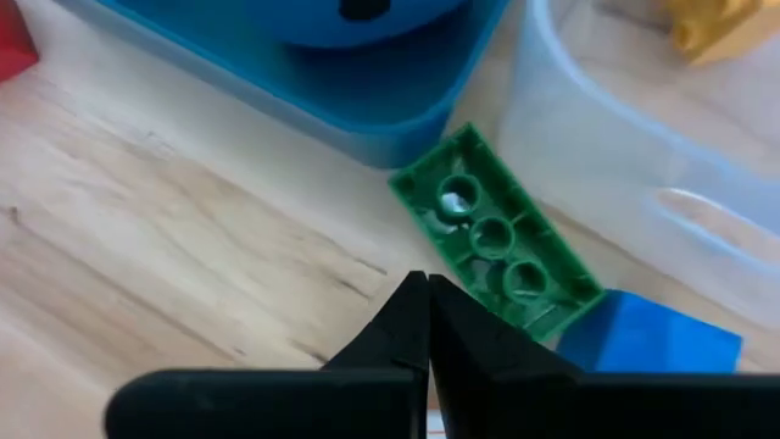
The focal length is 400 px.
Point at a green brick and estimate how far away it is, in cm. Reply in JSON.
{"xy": [521, 272], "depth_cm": 11.6}
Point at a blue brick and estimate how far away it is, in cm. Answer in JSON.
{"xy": [631, 337], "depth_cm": 10.1}
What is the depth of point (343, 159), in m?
0.148
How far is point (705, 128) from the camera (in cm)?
13.8
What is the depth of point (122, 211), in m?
0.153
